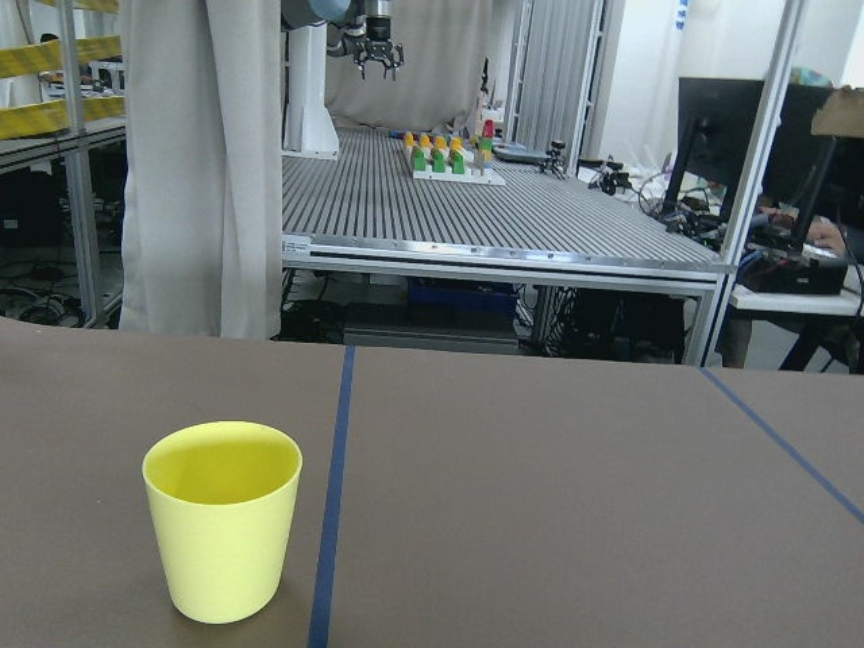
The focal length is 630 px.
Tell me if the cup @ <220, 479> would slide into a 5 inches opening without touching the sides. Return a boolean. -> True
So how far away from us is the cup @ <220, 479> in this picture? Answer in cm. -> 36.1 centimetres or so.
